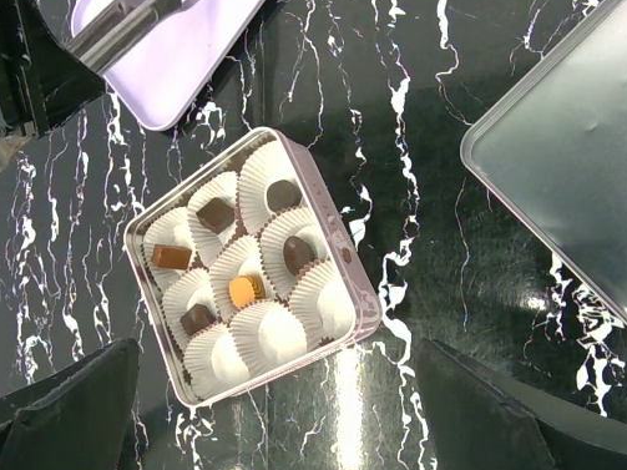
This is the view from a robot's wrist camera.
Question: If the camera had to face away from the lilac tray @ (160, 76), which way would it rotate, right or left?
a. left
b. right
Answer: b. right

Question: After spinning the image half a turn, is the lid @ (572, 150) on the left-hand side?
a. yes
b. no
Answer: a. yes

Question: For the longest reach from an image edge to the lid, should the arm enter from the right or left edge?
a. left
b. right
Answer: a. left

